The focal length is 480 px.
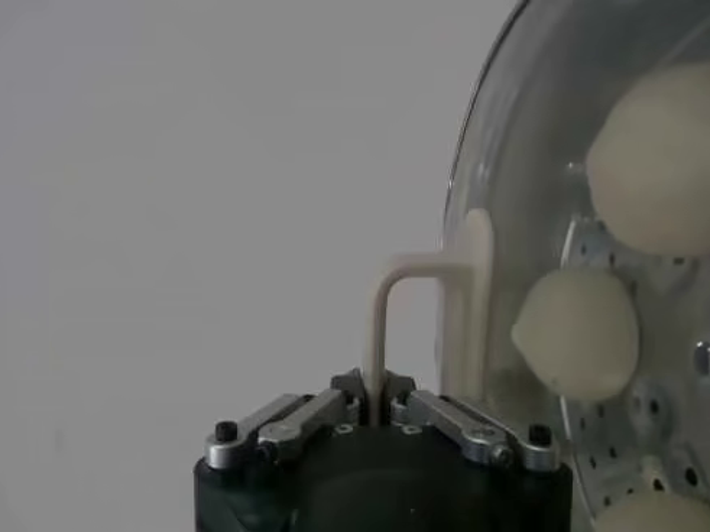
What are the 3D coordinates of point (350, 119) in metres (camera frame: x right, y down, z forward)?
(-0.005, -0.150, 0.486)

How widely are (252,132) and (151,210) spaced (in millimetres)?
133

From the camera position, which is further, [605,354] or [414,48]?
[414,48]

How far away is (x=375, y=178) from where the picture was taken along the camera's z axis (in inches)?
19.80

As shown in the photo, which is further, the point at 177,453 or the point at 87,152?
the point at 177,453

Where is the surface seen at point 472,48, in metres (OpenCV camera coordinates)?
(0.118, -0.219, 0.481)

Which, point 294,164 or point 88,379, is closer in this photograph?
point 294,164

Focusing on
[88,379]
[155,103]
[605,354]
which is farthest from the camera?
[88,379]

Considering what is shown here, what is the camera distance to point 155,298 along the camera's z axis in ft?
1.695

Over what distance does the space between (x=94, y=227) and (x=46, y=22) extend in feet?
0.664

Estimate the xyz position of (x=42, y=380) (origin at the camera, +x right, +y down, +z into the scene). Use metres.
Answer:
(-0.361, 0.133, 0.536)

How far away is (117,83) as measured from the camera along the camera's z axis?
463 millimetres

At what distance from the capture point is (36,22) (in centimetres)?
45.1

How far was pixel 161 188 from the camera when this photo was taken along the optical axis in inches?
19.05

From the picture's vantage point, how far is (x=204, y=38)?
0.454m

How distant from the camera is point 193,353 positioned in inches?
21.07

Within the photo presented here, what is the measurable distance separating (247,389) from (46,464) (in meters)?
0.264

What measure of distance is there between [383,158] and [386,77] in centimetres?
8.0

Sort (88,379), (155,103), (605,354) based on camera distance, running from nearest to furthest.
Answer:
(605,354) → (155,103) → (88,379)

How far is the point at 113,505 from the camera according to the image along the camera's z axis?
57.3 cm

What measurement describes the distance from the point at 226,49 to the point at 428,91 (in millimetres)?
205

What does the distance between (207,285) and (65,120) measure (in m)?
0.219

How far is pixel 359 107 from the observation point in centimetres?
48.5
